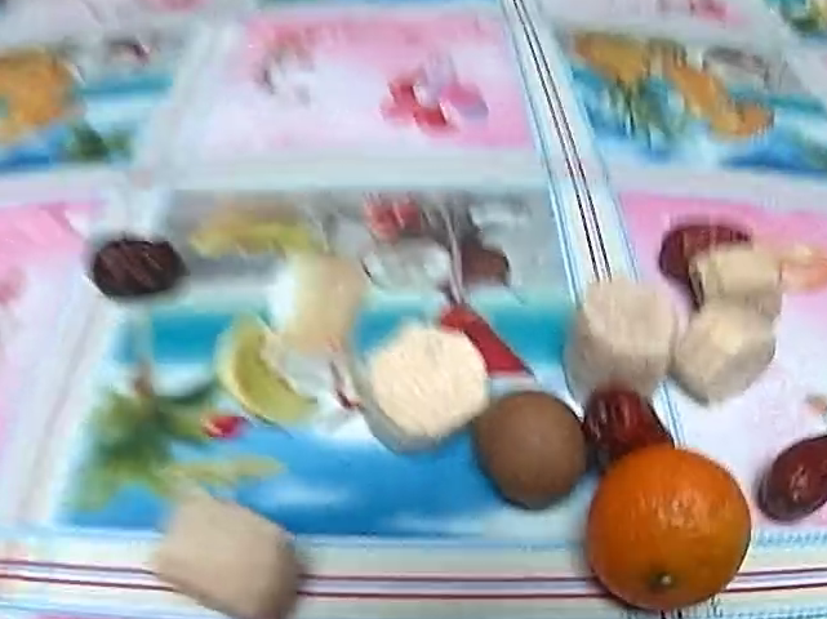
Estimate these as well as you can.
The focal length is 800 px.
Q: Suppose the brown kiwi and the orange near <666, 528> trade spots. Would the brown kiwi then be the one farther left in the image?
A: No.
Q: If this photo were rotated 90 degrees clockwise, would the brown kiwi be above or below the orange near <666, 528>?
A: Above.
